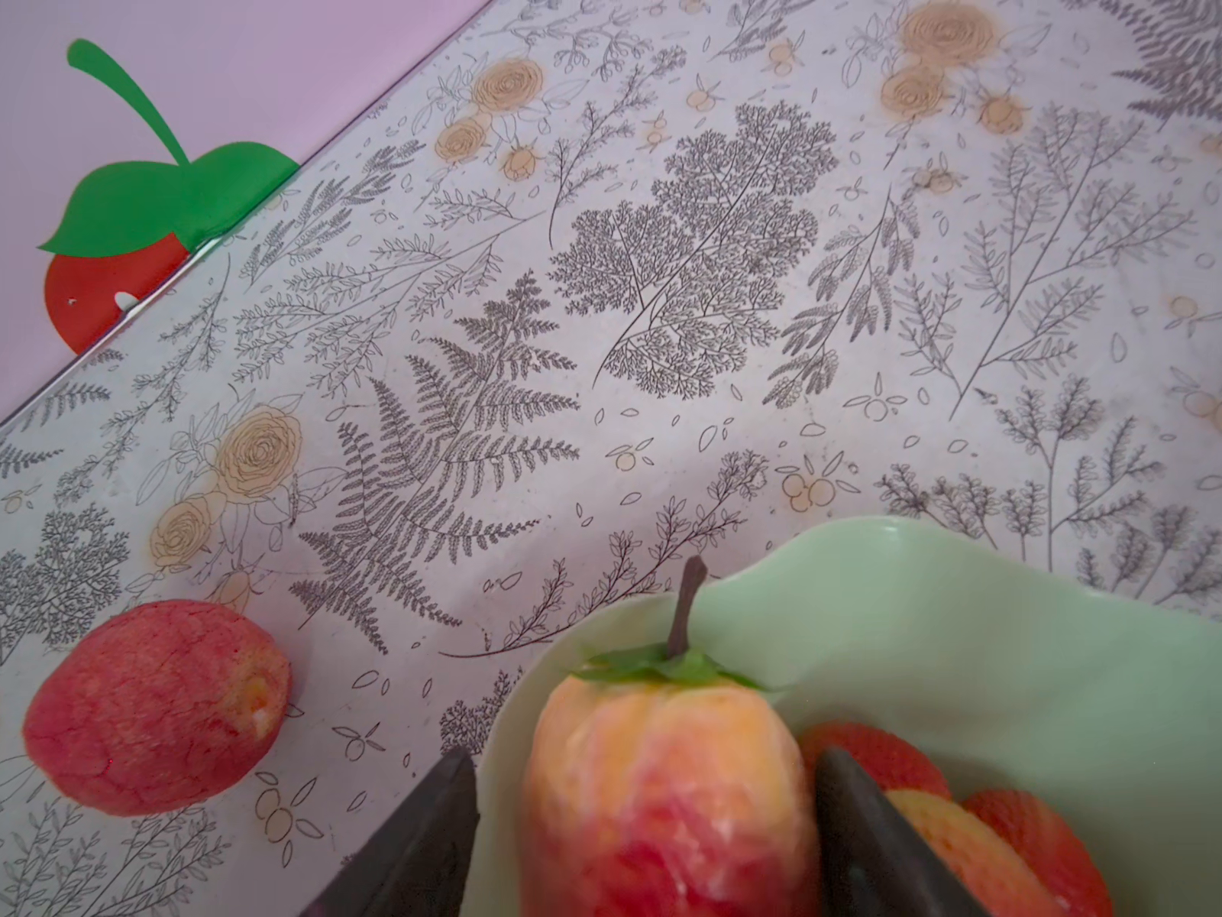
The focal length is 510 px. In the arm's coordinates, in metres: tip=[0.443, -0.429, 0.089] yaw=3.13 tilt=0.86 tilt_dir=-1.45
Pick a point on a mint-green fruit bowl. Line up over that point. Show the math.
Mint-green fruit bowl: pixel (1185, 730)
Going straight down, the gripper lands at: (646, 773)
Error right in the image ≈ 0.104 m
Error up in the image ≈ 0.005 m
Image right, in the arm's axes = (cos(yaw), sin(yaw)) = (cos(3.13), sin(3.13)) = (-1.000, 0.012)
Image up, in the arm's axes = (-sin(yaw), cos(yaw)) = (-0.012, -1.000)
Move = error right × image right + error up × image up = 0.104 × (-1.000, 0.012) + 0.005 × (-0.012, -1.000) = (-0.104, -0.004) m
Goal = tip + move = (0.443, -0.429) + (-0.104, -0.004) = (0.339, -0.433) m
Length of the move = √((-0.104)² + (-0.004)²) = 0.104 m
Lined up before moving (within 0.02 m)? 0.104 ≥ 0.02, so no
